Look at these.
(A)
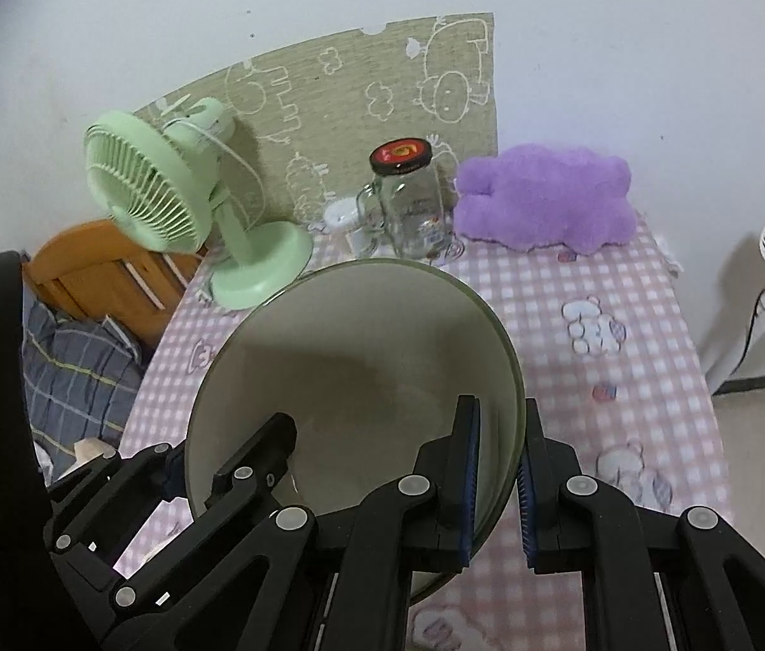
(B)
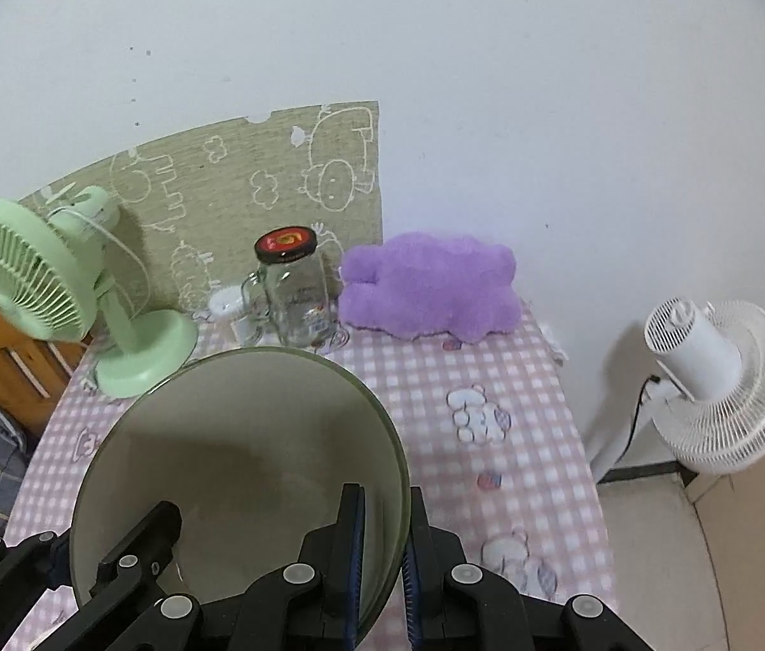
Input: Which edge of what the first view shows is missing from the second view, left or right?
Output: left
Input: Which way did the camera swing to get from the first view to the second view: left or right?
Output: right
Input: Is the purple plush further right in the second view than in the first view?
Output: no
